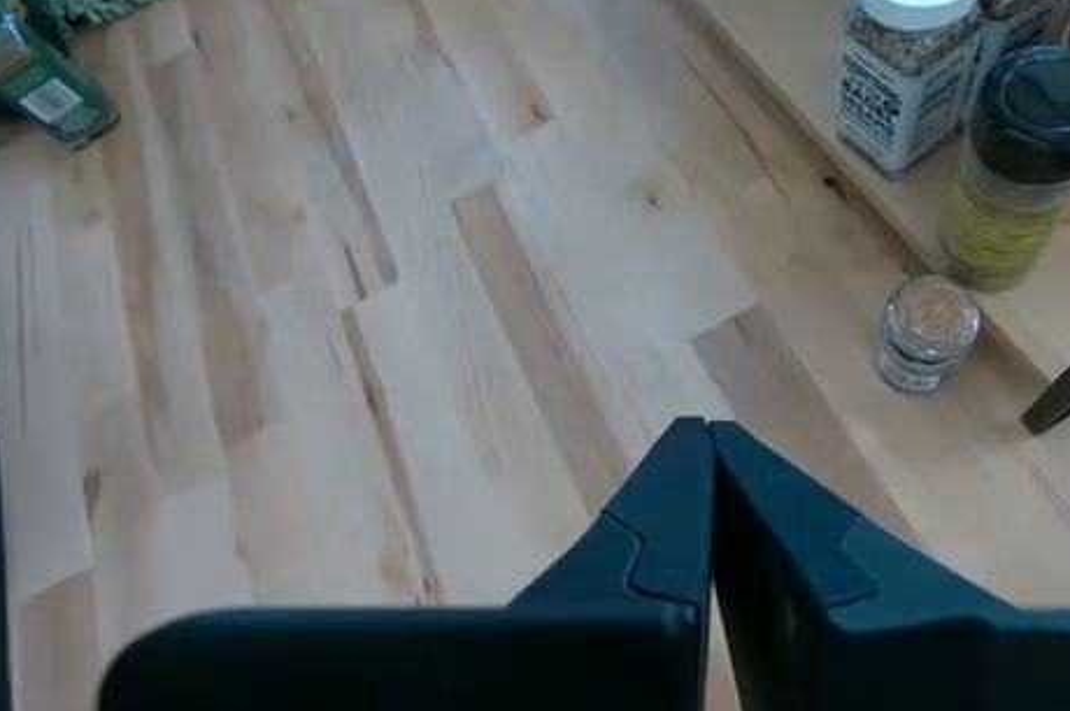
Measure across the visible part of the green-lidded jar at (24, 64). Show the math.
Actual size ≈ 4.6 cm
Edges: (0, 95), (42, 42)
Size in the image = √((42 − 0)² + (95 − 42)²) = 68 px
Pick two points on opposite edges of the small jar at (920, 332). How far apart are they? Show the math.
Actual size ≈ 3.7 cm
Edges: (885, 315), (966, 355)
Size in the image = √((966 − 885)² + (355 − 315)²) = 90 px
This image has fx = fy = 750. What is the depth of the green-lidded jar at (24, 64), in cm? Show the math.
Distance = focal length × actual size ÷ size in the image = 750 × 4.6 ÷ 68 = 50.7 cm
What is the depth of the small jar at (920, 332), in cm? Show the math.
Distance = focal length × actual size ÷ size in the image = 750 × 3.7 ÷ 90 = 30.8 cm
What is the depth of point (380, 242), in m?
0.47
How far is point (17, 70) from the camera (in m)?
0.50
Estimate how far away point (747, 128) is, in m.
0.45
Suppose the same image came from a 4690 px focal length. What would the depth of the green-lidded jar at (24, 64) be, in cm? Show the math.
Distance = focal length × actual size ÷ size in the image = 4690 × 4.6 ÷ 68 = 317.3 cm
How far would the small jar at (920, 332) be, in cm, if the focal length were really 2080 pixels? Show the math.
Distance = focal length × actual size ÷ size in the image = 2080 × 3.7 ÷ 90 = 85.5 cm
